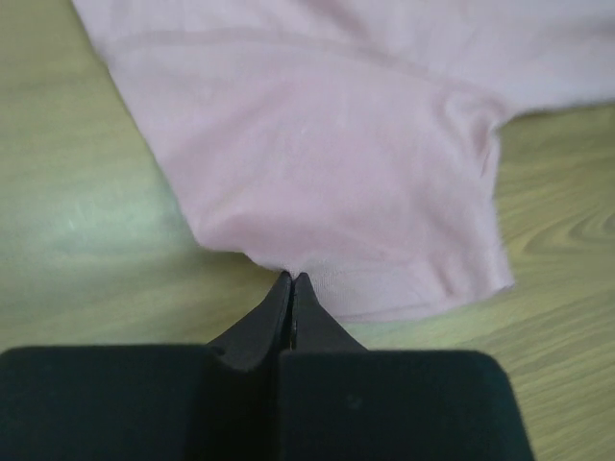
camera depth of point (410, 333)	9 in
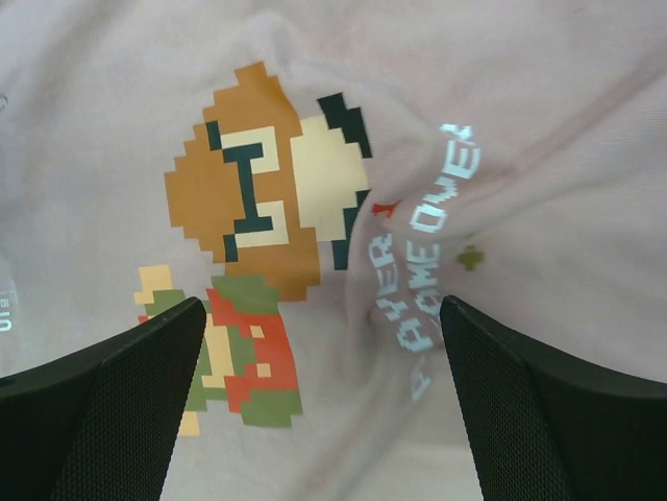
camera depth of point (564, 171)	6 in
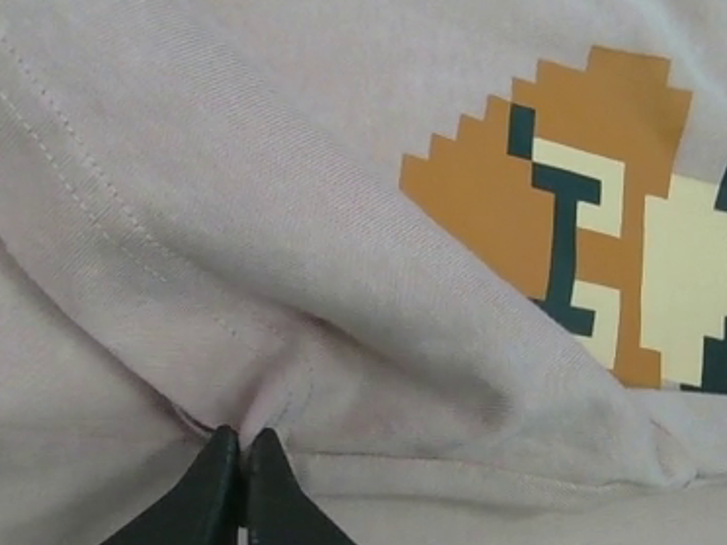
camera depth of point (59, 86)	5 in
